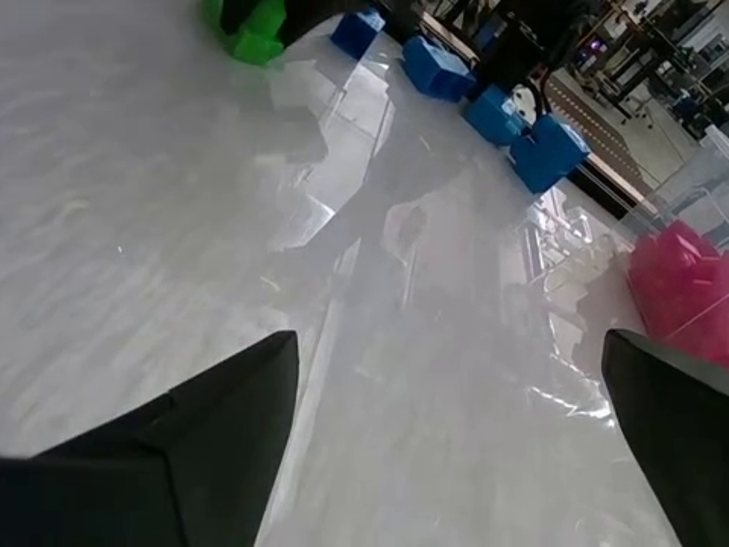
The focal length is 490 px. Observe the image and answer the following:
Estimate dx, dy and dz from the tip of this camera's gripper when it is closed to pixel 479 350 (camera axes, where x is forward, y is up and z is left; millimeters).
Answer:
(194, -29, -52)

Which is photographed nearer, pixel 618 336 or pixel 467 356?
pixel 618 336

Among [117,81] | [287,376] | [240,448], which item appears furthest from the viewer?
[117,81]

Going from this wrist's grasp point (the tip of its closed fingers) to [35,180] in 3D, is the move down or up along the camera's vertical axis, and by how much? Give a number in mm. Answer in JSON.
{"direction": "up", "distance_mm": 57}

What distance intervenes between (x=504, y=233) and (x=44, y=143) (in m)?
0.324

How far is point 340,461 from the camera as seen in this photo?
206 millimetres

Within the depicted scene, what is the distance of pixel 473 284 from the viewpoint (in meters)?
0.341

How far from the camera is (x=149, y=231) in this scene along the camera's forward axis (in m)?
0.223

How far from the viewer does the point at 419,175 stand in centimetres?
39.4

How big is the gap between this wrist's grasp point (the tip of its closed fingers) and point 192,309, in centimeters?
13.7

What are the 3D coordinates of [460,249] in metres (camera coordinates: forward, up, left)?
(0.359, 0.017, -0.071)

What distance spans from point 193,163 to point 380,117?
19.9cm

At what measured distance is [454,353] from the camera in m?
0.288

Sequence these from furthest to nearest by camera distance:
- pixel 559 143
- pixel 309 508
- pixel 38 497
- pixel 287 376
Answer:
pixel 559 143
pixel 309 508
pixel 287 376
pixel 38 497

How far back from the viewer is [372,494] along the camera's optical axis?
0.673ft

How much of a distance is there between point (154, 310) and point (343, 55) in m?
0.334

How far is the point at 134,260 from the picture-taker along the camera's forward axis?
0.689ft

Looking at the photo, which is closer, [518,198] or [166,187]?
[166,187]

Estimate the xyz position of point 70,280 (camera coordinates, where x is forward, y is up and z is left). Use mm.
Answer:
(191, -3, 108)

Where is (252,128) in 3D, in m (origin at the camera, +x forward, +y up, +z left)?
(0.310, 0.089, 0.068)

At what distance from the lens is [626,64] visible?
462.3cm

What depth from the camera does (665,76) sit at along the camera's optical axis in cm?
453.1

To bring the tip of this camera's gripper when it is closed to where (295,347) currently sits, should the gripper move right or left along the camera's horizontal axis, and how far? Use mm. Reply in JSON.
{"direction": "left", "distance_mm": 34}

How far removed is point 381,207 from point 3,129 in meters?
0.202

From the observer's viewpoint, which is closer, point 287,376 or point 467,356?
point 287,376

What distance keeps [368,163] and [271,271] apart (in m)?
0.147

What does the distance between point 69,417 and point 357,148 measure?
0.260 m
